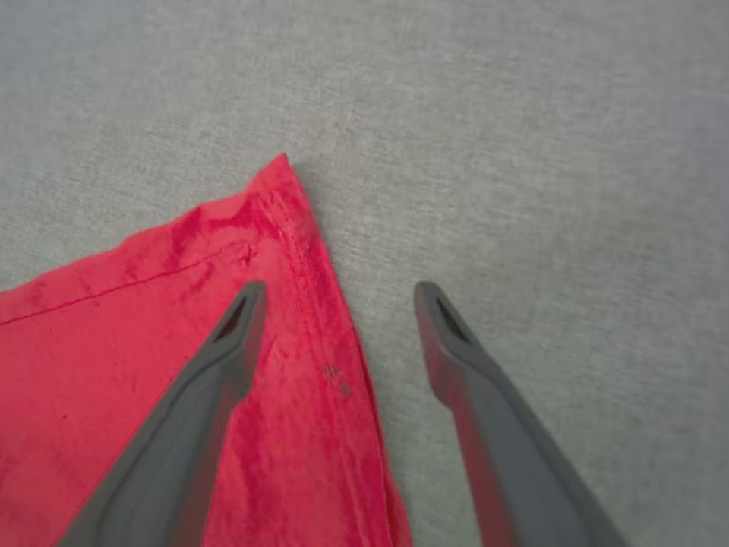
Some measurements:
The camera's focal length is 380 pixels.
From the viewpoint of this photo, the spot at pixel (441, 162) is 158 mm away.
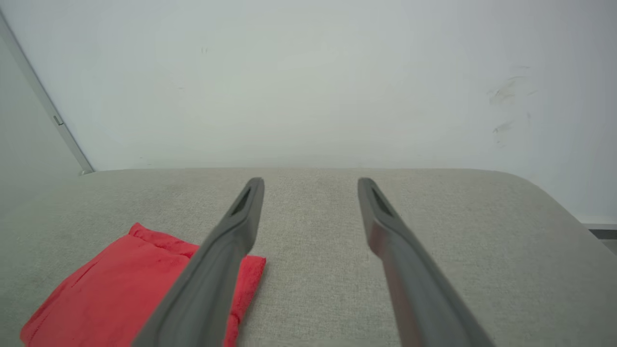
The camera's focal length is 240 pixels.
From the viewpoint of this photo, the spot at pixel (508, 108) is 554 mm away.
